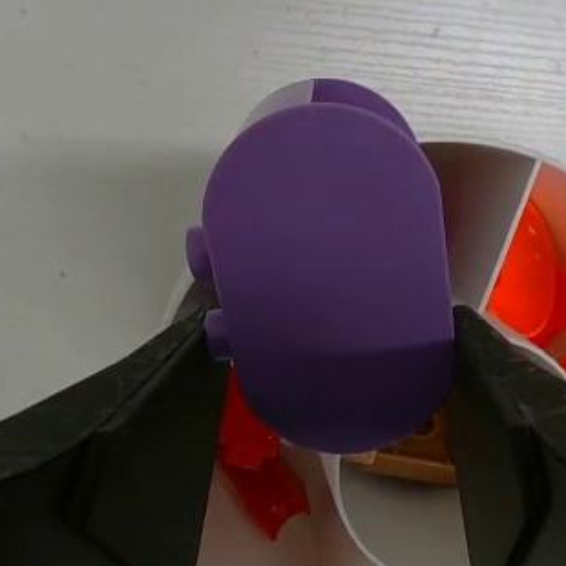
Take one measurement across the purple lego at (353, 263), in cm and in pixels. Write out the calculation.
Physical span ≈ 3.9 cm
Edge pixels: (213, 279), (446, 253)
Span in the image = √((446 - 213)² + (279 - 253)²) = 234 px
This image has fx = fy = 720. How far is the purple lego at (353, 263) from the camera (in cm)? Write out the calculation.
Distance from the camera = focal length · physical span / span in the image = 720 · 3.9 / 234 = 12.0 cm
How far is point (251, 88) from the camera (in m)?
0.253
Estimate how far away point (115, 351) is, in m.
0.258
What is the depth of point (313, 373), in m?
0.126
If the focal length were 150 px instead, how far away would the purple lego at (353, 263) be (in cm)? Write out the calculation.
Distance from the camera = focal length · physical span / span in the image = 150 · 3.9 / 234 = 2.5 cm
